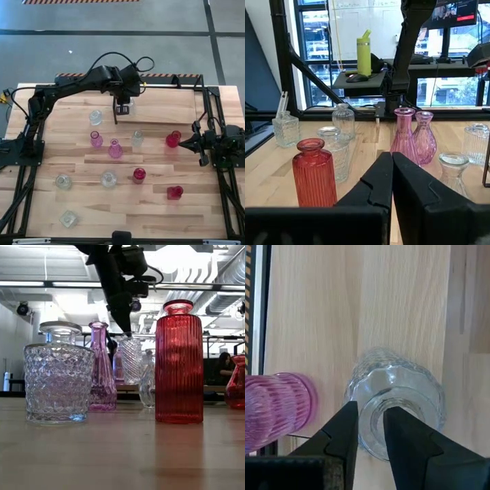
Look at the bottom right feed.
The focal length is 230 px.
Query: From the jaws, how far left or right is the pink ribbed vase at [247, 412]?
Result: 8.4cm left, roughly.
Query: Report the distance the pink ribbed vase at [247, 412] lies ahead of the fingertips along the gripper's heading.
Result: About 4.1cm, forward only.
